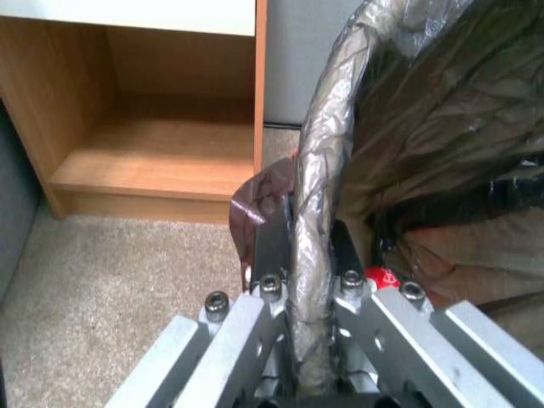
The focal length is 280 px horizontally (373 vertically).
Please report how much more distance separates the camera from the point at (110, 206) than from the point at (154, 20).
approximately 20.6 cm

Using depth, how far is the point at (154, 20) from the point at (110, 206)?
approximately 31.0 cm

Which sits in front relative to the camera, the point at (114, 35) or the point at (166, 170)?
the point at (166, 170)

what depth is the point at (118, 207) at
approximately 52.1 cm

